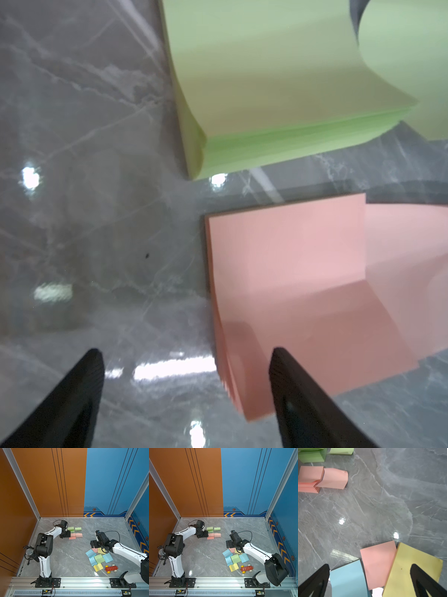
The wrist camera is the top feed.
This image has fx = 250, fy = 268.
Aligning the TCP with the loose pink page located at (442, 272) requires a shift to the right.
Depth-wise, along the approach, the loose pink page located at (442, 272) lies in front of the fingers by 5 centimeters.
